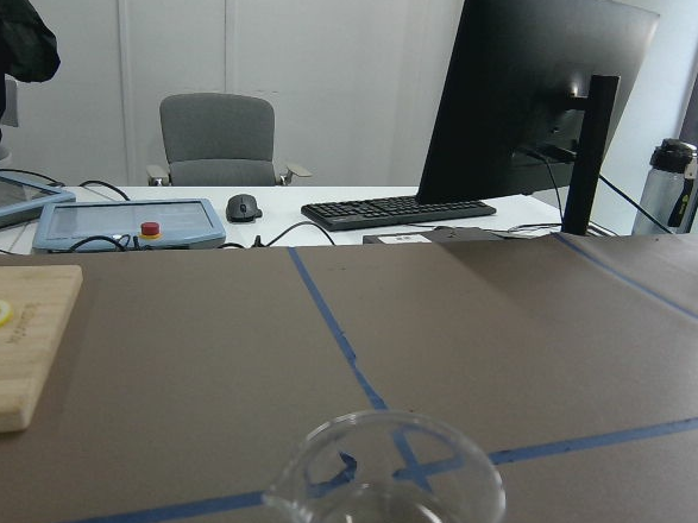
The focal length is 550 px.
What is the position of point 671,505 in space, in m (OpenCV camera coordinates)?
(0.199, 0.151, 0.343)

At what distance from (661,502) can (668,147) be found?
2.582 ft

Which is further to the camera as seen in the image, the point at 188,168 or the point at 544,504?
the point at 188,168

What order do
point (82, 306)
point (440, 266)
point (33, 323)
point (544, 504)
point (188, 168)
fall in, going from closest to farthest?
point (544, 504), point (33, 323), point (82, 306), point (440, 266), point (188, 168)

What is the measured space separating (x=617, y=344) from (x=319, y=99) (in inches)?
88.45

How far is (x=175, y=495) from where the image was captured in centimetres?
31.6

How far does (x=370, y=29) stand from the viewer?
99.71 inches

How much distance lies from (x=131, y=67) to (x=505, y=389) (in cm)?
228.0

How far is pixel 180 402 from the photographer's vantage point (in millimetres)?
394

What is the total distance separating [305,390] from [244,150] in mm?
1876

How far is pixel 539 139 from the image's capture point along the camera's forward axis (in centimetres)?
90.4

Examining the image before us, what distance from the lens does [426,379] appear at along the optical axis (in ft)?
1.47

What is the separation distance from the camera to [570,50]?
0.85 meters

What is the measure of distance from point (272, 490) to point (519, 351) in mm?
280

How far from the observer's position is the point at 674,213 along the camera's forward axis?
967 mm

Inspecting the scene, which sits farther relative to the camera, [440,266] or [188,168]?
[188,168]

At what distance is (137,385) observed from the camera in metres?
0.41

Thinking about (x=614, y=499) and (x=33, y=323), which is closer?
(x=614, y=499)

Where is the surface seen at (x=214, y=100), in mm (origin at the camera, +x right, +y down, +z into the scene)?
(-507, -609, 2064)

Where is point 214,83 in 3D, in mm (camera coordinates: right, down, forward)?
(-590, -781, 2401)

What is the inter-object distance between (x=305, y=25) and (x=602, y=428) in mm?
2367

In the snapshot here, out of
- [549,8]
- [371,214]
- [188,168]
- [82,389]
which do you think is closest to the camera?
[82,389]

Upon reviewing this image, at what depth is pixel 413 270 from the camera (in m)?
0.67
